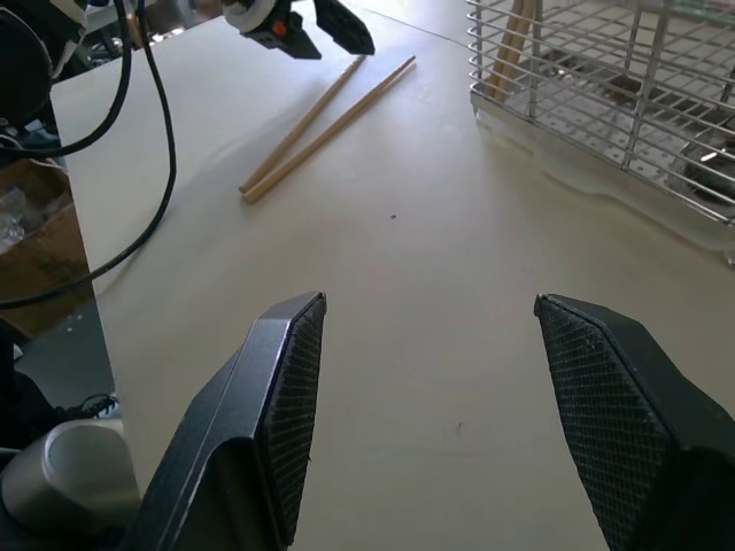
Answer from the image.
> Tell me the distance from the viewpoint to the spot at (52, 518).
Roughly 322mm.
> how far between the spot at (422, 178) and the spot at (22, 498)
Roughly 365mm in a straight line.
> Depth of the spot at (22, 498) from the viewer?
It's roughly 321mm from the lens.
> Estimate how far from the lens the spot at (694, 258) is.
Maybe 230mm.
> Distance, the spot at (694, 258) to the spot at (156, 362)?
roughly 299mm
> From this vantage point, how far off is the spot at (445, 199)?
It's roughly 305mm from the lens.
> The spot at (422, 178) — depth?
Close to 325mm.
> Is the spot at (350, 163) further back in the scene than the spot at (156, 362)? Write 1 for yes and 0 for no.
1
